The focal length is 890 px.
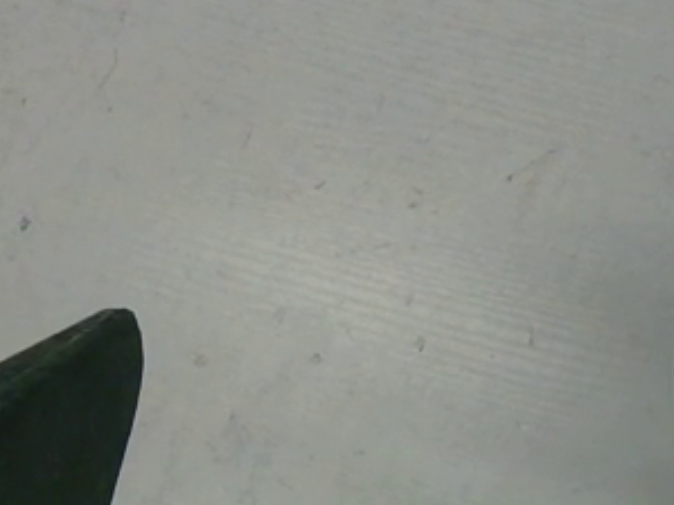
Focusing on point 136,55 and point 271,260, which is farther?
point 136,55

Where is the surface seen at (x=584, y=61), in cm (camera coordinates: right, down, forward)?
(9.2, -7.0, 31.8)

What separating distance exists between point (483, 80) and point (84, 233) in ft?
0.537

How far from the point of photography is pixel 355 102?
337mm

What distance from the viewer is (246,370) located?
325 millimetres

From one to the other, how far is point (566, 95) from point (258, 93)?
11.8 cm

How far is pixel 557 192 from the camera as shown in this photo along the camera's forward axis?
1.019 feet

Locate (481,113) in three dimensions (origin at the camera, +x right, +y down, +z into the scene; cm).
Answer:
(5.4, -5.1, 32.4)

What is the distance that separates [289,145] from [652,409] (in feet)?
0.532

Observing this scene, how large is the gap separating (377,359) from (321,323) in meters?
0.025

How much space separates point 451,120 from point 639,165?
0.070m

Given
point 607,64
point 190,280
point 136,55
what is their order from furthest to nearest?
point 136,55
point 190,280
point 607,64

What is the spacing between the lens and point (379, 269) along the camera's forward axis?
321 mm

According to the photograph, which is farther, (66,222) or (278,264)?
(66,222)

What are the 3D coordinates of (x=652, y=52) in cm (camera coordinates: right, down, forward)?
(11.5, -7.3, 31.3)

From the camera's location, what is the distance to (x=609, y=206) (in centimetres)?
30.5

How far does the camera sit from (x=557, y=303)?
30.3cm

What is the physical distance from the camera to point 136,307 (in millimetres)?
341

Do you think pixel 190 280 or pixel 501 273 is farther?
pixel 190 280

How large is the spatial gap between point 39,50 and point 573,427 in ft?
0.853

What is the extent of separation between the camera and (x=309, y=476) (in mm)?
311

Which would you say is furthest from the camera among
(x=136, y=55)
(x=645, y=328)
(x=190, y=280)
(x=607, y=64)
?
(x=136, y=55)

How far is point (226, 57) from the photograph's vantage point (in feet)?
1.163
